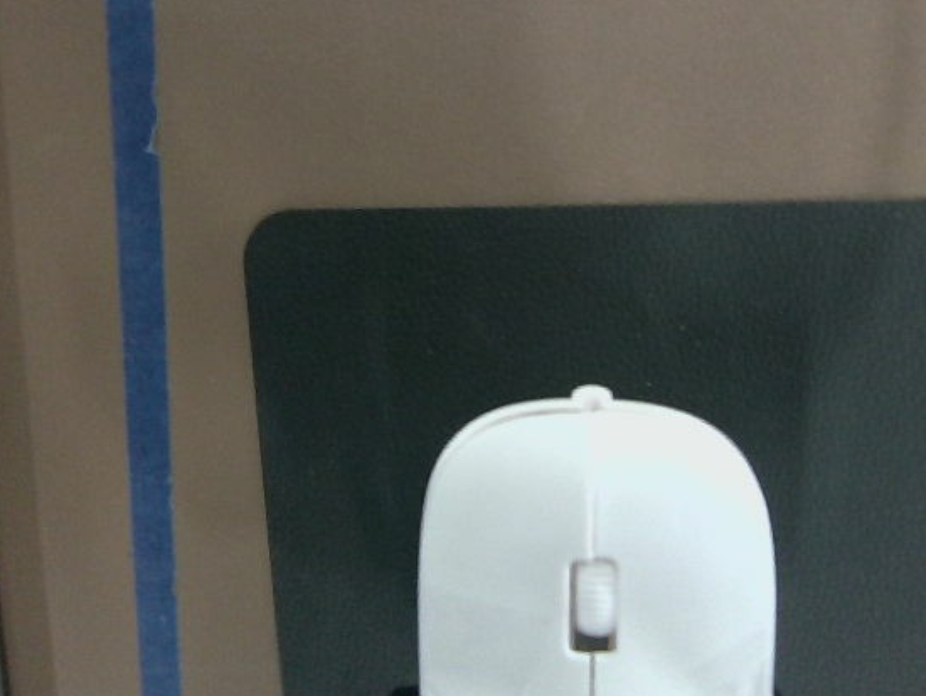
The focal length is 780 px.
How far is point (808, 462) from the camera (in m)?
0.160
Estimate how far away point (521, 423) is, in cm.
12.7
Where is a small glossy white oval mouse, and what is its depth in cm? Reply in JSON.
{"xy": [596, 551], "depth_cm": 12.0}
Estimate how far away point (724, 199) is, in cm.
15.3
